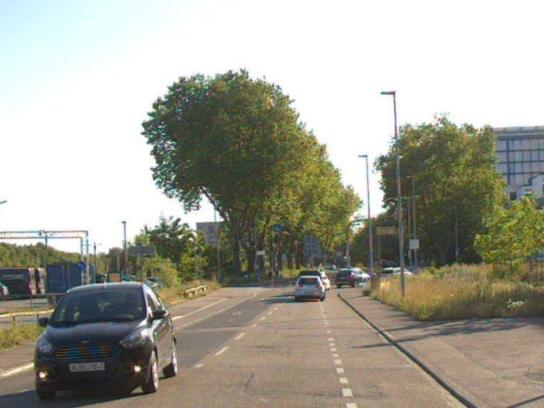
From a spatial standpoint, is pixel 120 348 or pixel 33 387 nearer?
pixel 120 348

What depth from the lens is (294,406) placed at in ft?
43.8

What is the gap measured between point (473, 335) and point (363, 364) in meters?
6.27

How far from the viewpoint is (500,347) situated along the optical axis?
2159 cm

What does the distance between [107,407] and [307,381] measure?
3.61 meters

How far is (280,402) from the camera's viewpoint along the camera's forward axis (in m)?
13.8

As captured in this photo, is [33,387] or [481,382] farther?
[33,387]

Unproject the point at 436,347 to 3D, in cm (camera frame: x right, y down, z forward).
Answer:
(316, 262, 2237)

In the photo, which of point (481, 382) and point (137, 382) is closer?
point (481, 382)

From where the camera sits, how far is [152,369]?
55.9 ft

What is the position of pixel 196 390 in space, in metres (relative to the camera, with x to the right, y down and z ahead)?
(-1.00, 2.34, 15.45)

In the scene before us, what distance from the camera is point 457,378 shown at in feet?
54.4

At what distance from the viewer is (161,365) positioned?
673 inches

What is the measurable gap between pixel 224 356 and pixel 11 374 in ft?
12.5

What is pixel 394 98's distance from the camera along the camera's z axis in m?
48.8

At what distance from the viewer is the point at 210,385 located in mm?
16062

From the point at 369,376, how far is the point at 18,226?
3505cm

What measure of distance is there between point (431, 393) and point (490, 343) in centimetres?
813

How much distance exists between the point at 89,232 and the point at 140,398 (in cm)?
3601

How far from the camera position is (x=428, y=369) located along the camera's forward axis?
18.3m

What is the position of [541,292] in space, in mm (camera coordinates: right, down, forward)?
(9052, 2821, 38907)
